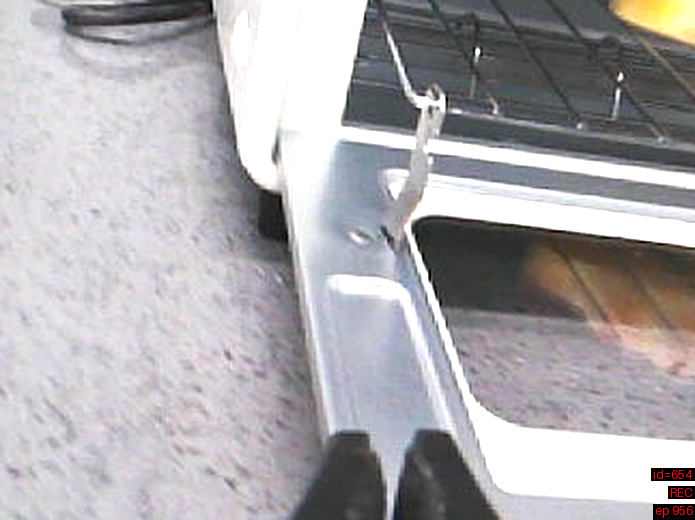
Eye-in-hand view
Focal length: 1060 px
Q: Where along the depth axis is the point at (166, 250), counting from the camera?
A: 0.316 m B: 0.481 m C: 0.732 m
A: A: 0.316 m
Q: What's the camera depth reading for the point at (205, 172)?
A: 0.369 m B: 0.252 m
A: A: 0.369 m
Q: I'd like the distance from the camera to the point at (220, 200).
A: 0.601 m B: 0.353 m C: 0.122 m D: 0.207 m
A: B: 0.353 m
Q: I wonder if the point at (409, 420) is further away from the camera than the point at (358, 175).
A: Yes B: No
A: B: No
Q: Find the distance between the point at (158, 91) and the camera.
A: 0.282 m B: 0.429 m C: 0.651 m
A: B: 0.429 m
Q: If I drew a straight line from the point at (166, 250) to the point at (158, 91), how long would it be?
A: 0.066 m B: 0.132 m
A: B: 0.132 m
